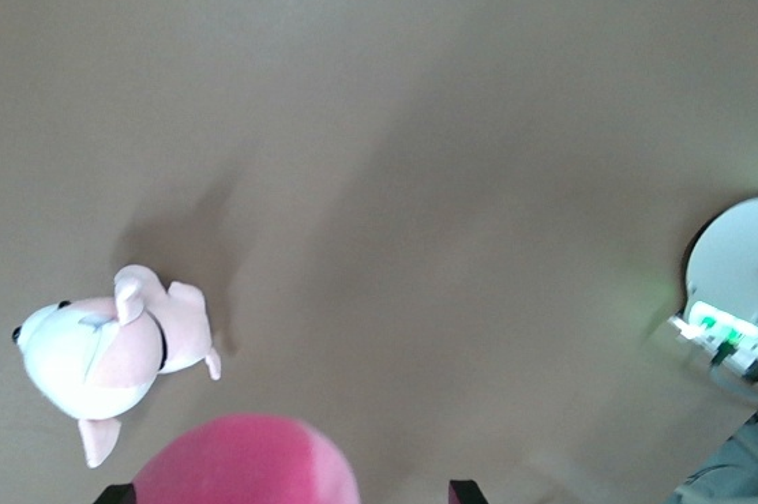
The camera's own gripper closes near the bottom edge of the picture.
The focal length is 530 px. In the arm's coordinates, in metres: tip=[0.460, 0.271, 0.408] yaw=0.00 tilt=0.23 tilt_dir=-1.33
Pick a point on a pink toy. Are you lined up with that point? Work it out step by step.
Pink toy: at (250, 503)
Going straight down, the gripper lands at: (290, 224)
Gap right in the picture ≈ -0.021 m
Gap up in the picture ≈ -0.055 m
Picture right, in the arm's axes = (cos(yaw), sin(yaw)) = (cos(0.00), sin(0.00)) = (1.000, 0.000)
Picture up, in the arm's axes = (-sin(yaw), cos(yaw)) = (0.000, 1.000)
Move = gap right × picture right + gap up × picture up = -0.021 × (1.000, 0.000) + (-0.055) × (0.000, 1.000) = (-0.021, -0.055) m
Target = tip + move = (0.460, 0.271) + (-0.021, -0.055) = (0.439, 0.216) m
Distance to move = √((-0.021)² + (-0.055)²) = 0.059 m
Lined up (within 0.02 m)? 0.059 ≥ 0.02, so no
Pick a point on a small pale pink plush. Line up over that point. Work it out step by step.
Small pale pink plush: at (96, 353)
Going straight down, the gripper lands at: (290, 224)
Gap right in the picture ≈ -0.156 m
Gap up in the picture ≈ -0.065 m
Picture right, in the arm's axes = (cos(yaw), sin(yaw)) = (cos(0.00), sin(0.00)) = (1.000, 0.000)
Picture up, in the arm's axes = (-sin(yaw), cos(yaw)) = (0.000, 1.000)
Move = gap right × picture right + gap up × picture up = -0.156 × (1.000, 0.000) + (-0.065) × (0.000, 1.000) = (-0.156, -0.065) m
Target = tip + move = (0.460, 0.271) + (-0.156, -0.065) = (0.304, 0.206) m
Distance to move = √((-0.156)² + (-0.065)²) = 0.169 m
Lined up before the move (within 0.02 m)? 0.169 ≥ 0.02, so no
